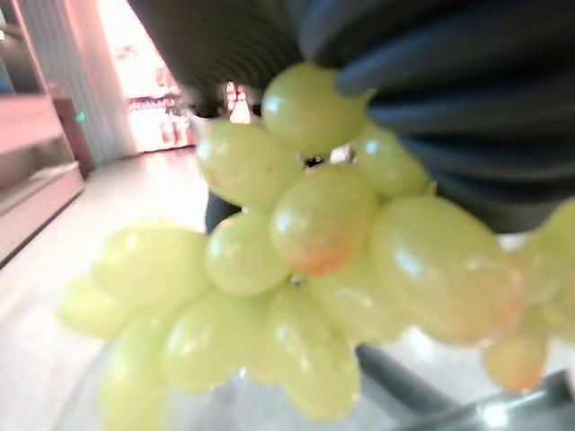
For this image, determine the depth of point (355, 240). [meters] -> 0.077 m
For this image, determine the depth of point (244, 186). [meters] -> 0.082 m
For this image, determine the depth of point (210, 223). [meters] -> 0.113 m
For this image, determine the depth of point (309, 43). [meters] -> 0.061 m
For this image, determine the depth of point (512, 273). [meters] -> 0.063 m
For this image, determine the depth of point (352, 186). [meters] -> 0.077 m
